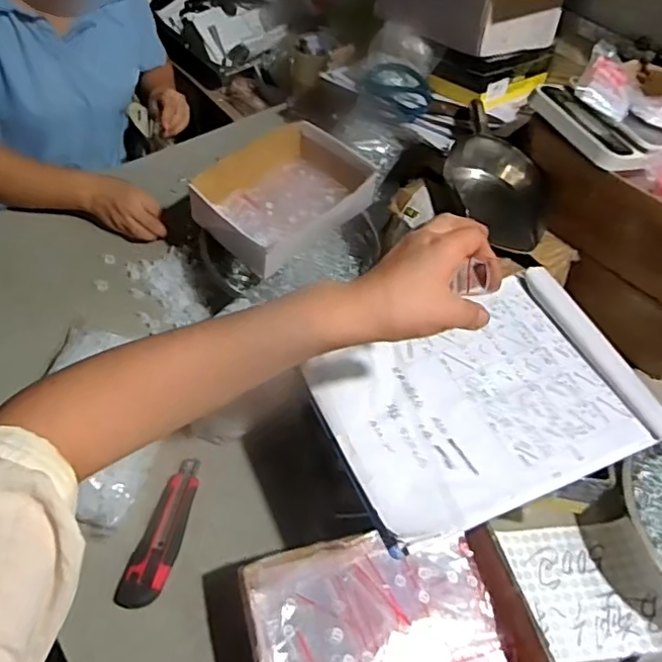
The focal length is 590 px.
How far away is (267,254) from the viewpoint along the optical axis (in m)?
0.736

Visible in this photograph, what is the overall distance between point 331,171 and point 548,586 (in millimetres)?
639

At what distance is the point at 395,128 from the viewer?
878 millimetres

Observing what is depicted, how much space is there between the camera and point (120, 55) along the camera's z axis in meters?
1.001

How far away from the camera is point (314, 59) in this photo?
107.0cm

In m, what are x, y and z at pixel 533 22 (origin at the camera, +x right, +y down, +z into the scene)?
(0.297, -0.456, 0.868)

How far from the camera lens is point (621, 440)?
57.6cm

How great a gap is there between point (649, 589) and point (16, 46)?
112.2 centimetres

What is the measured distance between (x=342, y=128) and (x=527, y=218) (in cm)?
30.2

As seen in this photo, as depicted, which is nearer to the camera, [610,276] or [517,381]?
[517,381]

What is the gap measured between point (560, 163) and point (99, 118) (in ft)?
2.554

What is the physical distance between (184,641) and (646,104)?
78.9 centimetres

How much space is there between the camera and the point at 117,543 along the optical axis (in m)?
0.619

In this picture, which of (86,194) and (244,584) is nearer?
(244,584)

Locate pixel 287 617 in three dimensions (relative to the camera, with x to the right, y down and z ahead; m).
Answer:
(-0.042, 0.266, 0.571)

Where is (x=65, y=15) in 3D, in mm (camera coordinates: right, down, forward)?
(-436, -517, 903)

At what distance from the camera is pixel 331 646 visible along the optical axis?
55.4 centimetres

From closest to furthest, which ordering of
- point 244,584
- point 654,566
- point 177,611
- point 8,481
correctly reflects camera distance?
point 8,481 → point 244,584 → point 177,611 → point 654,566

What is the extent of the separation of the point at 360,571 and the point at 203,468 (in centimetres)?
20.8

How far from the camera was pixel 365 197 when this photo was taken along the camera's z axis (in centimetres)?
82.9

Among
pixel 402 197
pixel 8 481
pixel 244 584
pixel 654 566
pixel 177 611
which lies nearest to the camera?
pixel 8 481

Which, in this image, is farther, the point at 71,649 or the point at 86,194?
the point at 86,194

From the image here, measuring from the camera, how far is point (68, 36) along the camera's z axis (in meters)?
0.927
